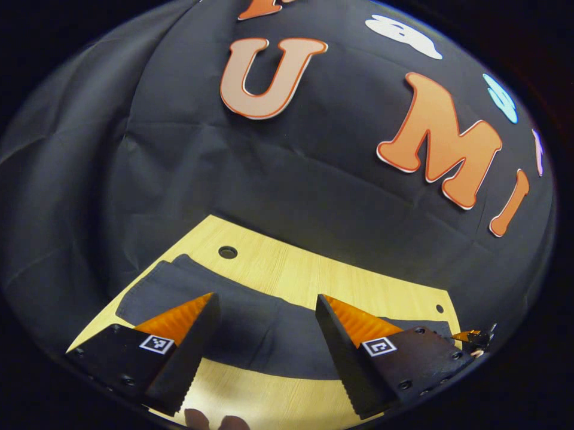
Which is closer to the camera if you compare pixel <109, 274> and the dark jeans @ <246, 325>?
dark jeans @ <246, 325>
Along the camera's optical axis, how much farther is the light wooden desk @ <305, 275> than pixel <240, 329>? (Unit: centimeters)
22.1
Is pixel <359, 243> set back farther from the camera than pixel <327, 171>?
Yes.
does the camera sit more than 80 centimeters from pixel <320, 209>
No.
